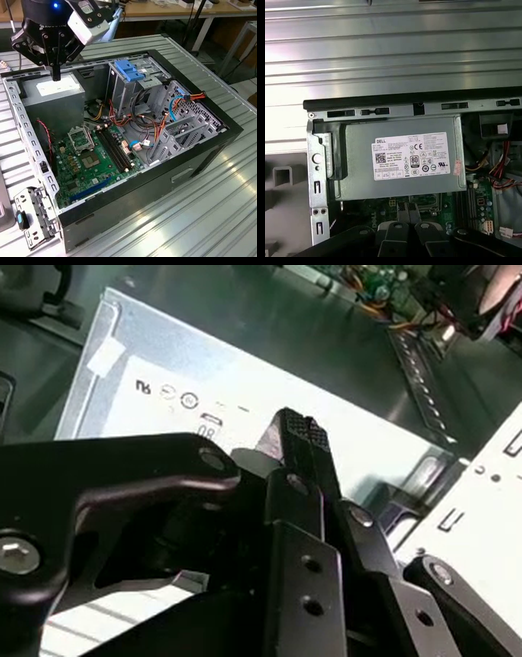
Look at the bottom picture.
For this image, determine the depth of the white sticker @ (x=234, y=384). Roughly is fine. Answer: 21 centimetres
What's the range from the camera to the surface at (x=423, y=605)? Roughly is fine. Answer: 10 centimetres
camera to the surface at (x=483, y=350) distance pls
Roughly is fine. Answer: 27 centimetres
